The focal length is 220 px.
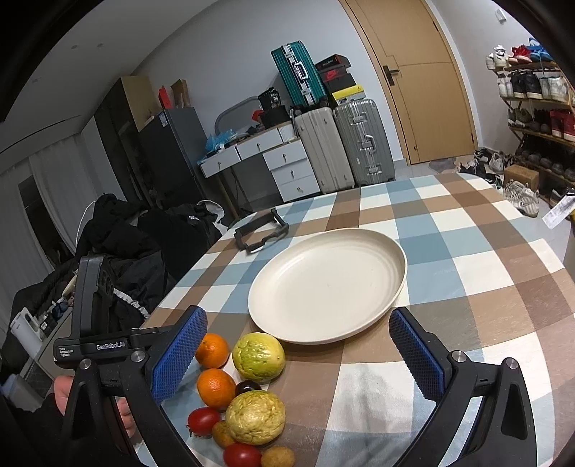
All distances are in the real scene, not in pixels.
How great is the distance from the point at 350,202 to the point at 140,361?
505 mm

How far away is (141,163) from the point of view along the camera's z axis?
7.044ft

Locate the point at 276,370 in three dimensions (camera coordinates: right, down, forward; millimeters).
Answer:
(-19, 111, 177)

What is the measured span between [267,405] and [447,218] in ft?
1.191

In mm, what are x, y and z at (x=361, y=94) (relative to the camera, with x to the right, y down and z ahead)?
(653, -1562, 1778)

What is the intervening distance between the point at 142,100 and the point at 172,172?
1.311 m

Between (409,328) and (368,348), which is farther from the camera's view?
(368,348)

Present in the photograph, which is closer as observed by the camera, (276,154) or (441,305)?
(441,305)

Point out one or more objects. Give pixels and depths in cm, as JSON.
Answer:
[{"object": "plate", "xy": [328, 283], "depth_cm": 28.5}]

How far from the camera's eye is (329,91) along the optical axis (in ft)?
6.067

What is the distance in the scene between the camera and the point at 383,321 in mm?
206

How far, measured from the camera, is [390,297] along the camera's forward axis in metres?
0.221

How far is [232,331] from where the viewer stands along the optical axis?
27.7cm

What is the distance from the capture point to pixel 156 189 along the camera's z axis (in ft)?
7.364

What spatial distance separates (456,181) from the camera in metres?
0.401

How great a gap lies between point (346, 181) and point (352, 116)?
64.2 cm

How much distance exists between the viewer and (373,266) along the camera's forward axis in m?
0.278

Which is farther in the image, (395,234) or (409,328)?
(395,234)
